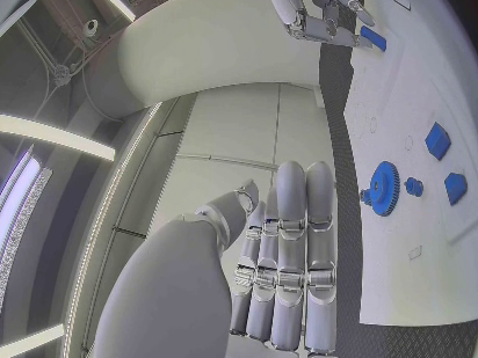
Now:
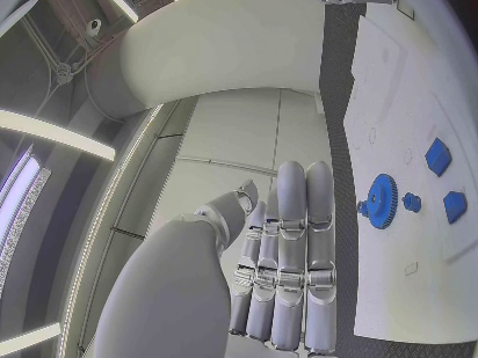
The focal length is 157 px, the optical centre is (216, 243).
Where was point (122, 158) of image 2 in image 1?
[122, 157]
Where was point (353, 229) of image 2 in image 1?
[356, 219]
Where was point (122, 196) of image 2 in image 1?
[123, 196]
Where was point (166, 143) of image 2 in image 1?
[166, 141]
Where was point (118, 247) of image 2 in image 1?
[120, 246]
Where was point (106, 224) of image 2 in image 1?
[107, 224]
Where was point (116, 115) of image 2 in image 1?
[115, 115]
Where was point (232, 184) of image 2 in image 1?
[233, 182]
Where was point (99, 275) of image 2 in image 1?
[101, 275]
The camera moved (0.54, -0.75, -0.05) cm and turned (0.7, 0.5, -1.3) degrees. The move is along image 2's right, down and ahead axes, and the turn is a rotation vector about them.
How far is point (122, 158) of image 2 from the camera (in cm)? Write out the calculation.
Same point in image 1: (122, 157)
Lens distortion: too large to triangulate
Depth by eye: about 138.2 cm
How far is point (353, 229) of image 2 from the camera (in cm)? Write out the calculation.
Same point in image 1: (356, 219)
Lens distortion: too large to triangulate
Depth by eye: about 24.0 cm
